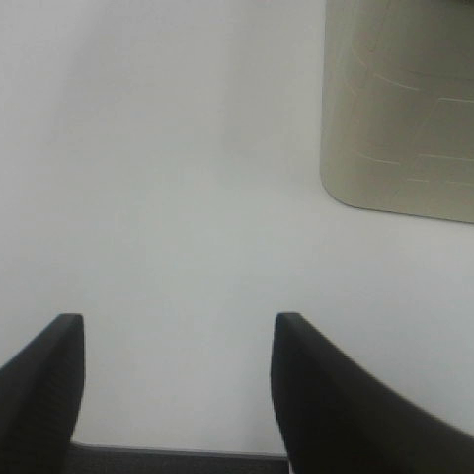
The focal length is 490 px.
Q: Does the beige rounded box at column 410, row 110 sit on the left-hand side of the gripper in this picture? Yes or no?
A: no
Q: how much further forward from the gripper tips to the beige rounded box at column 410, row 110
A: 178 millimeters
